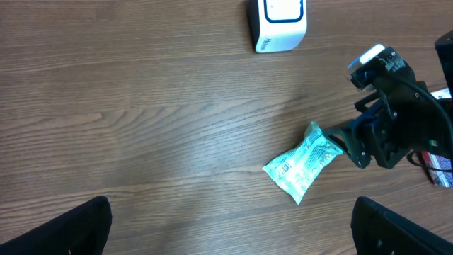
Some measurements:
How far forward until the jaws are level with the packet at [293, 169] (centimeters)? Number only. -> 25.9
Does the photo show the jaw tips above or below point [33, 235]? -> Above.
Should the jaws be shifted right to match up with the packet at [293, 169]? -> Yes.
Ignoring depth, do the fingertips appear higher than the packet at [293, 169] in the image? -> No.
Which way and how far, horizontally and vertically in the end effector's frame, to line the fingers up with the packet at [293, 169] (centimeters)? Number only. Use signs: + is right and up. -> [11.5, -17.0]
